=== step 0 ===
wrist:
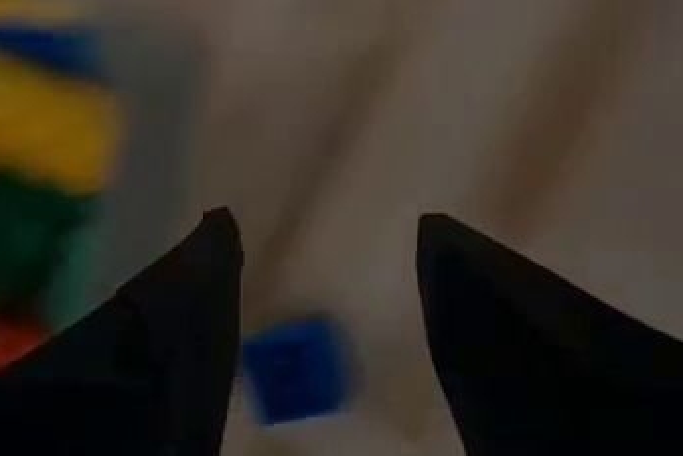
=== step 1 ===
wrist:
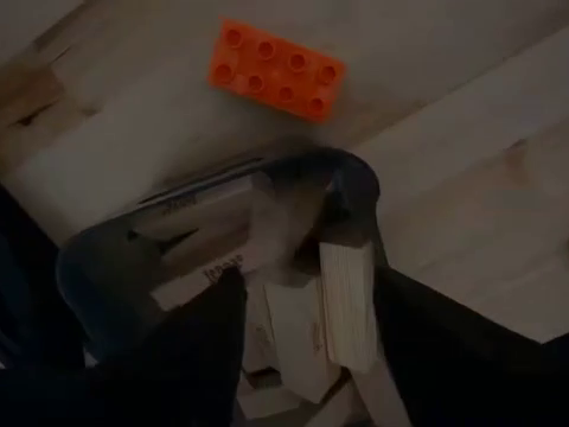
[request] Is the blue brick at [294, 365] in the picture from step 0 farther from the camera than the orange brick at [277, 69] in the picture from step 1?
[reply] Yes
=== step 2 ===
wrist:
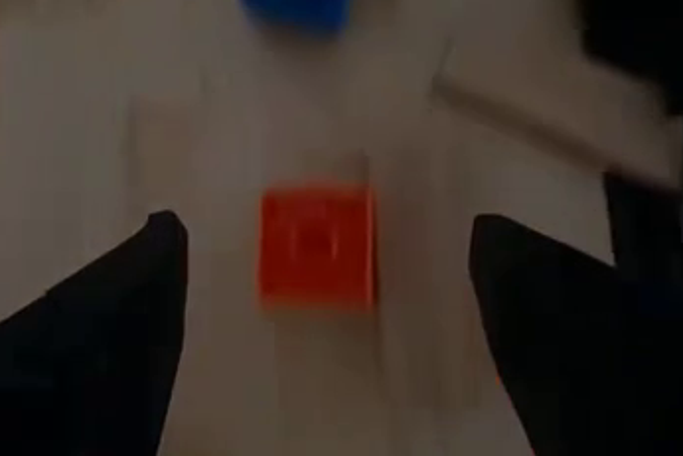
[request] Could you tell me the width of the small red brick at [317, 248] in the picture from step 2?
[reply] 1.3 in
